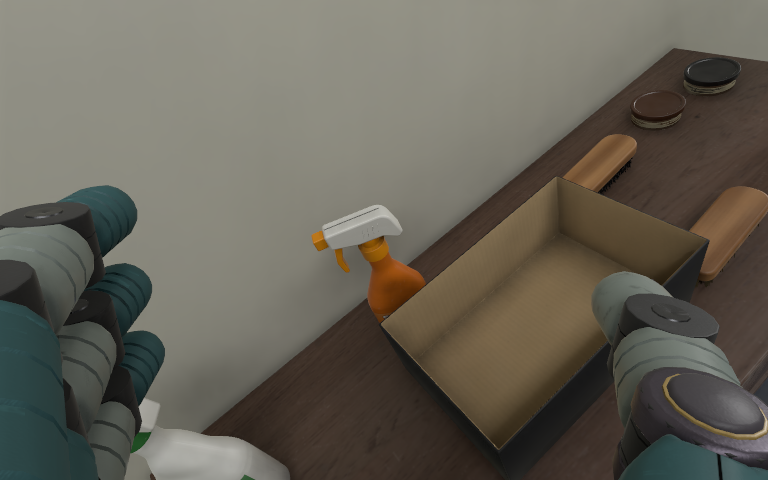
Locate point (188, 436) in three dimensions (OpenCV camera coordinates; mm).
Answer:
(-196, 197, 428)

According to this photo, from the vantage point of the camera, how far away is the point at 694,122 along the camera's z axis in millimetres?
716

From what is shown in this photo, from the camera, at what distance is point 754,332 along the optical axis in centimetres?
47.8

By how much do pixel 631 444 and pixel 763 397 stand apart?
1.397 metres

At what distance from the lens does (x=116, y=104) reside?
0.380 metres

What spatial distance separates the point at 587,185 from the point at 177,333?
0.606m

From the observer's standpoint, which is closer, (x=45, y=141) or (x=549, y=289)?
(x=45, y=141)

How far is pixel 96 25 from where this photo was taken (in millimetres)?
348

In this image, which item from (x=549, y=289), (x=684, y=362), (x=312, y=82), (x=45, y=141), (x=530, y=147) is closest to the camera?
(x=684, y=362)

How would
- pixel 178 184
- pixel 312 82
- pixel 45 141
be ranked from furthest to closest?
pixel 312 82, pixel 178 184, pixel 45 141

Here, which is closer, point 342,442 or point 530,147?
point 342,442

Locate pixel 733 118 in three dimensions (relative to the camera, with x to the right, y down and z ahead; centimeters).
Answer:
(56.8, -19.7, 69.5)

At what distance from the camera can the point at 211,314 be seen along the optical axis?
539mm

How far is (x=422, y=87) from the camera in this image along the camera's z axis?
562 millimetres

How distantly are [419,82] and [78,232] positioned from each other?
0.482 meters

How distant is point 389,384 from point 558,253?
30.7 centimetres

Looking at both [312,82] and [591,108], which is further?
[591,108]

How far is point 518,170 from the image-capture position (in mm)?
768

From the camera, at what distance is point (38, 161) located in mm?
368

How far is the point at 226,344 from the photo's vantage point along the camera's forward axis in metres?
0.575

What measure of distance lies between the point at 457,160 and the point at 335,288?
0.272 m

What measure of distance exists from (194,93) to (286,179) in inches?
5.42

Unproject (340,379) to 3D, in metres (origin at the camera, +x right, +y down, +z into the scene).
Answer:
(-0.061, 0.197, 0.604)
